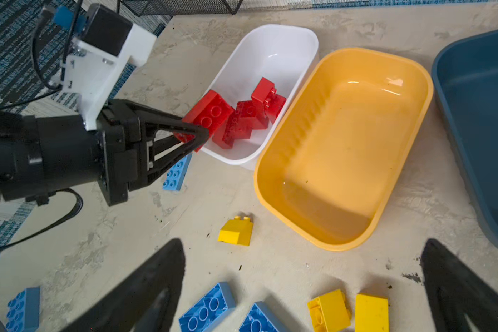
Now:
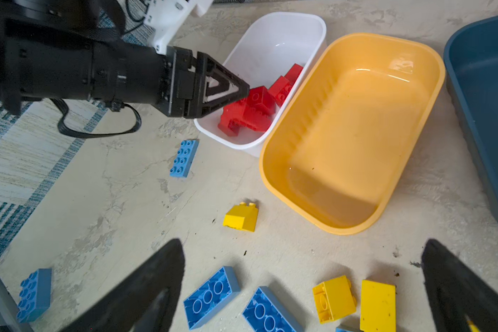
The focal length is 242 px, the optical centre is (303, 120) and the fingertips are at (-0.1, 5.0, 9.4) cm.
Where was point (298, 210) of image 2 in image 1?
[292, 226]
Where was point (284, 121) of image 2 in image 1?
[277, 136]
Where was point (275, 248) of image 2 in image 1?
[270, 262]
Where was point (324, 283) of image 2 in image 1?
[319, 297]
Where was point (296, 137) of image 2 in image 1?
[290, 151]
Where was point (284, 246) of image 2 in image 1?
[279, 260]
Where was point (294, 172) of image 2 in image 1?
[288, 186]
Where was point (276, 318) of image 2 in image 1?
out of view
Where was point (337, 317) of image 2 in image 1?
out of view
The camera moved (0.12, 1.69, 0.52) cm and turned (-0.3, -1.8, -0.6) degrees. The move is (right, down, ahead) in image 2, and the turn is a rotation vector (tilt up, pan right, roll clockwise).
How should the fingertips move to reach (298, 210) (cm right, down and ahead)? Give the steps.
In image 1: (292, 226)
Lens distortion: small, but non-square pixels can throw off triangulation
Estimated depth: about 26.0 cm
Right of the camera: about -0.5 cm
Down from the camera: about 9.1 cm
Offset = (right, down, depth) - fingertips = (-0.5, 9.1, 26.0) - (-0.1, 5.0, 9.4) = (-0.4, 4.1, 16.6) cm
Between the fingers? no
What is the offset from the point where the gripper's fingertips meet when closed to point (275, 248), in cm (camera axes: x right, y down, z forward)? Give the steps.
In image 1: (270, 262)
Lens distortion: small
With the camera's turn undone = (270, 262) rotated by (0.3, 1.8, 0.6) degrees = (276, 259)
Parallax in y = 259 - 248 = 11 px
Pixels from centre = 259 - 120 = 139 px
Depth = (focal length * move down - pixels from centre * move ahead) / parallax = (242 * 1.69 - 139 * 0.52) / 11 = (408.98 - 72.28) / 11 = 336.7 / 11 = 30.6 cm
Right of the camera: about -3.6 cm
Down from the camera: about 15.2 cm
Offset = (right, down, depth) - fingertips = (-3.6, 15.2, 30.6) - (-0.1, 5.0, 9.4) = (-3.5, 10.2, 21.2) cm
Between the fingers? no
